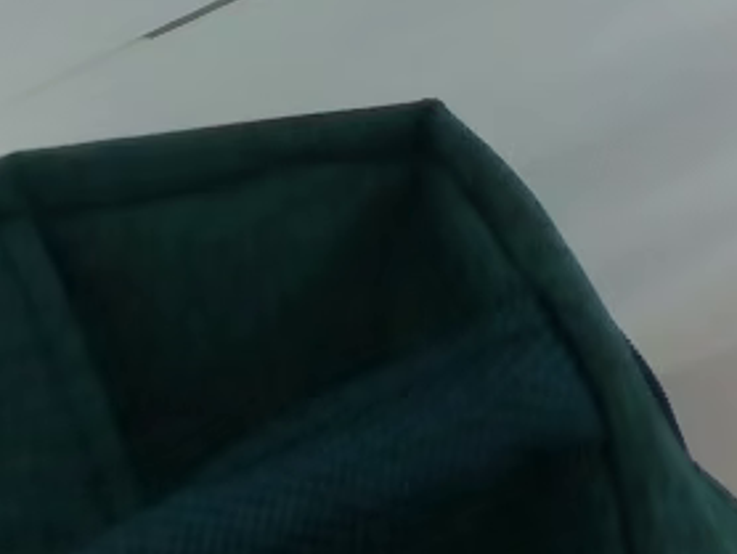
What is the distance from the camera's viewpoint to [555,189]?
93.4 centimetres

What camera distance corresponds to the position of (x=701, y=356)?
59.42 inches

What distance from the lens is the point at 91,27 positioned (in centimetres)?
59.6

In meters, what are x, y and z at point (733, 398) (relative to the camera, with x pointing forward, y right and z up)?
(1.547, 0.335, -0.112)

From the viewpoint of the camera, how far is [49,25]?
586 mm

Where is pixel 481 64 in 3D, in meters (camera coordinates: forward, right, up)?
(0.745, 0.052, 0.098)

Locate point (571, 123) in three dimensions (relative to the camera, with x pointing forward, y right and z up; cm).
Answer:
(84.8, 10.5, 8.0)

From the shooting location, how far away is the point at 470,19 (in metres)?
0.699

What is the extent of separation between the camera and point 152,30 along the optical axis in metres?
0.614

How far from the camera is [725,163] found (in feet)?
3.261

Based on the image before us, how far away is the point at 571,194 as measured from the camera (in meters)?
0.950

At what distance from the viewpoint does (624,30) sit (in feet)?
2.507
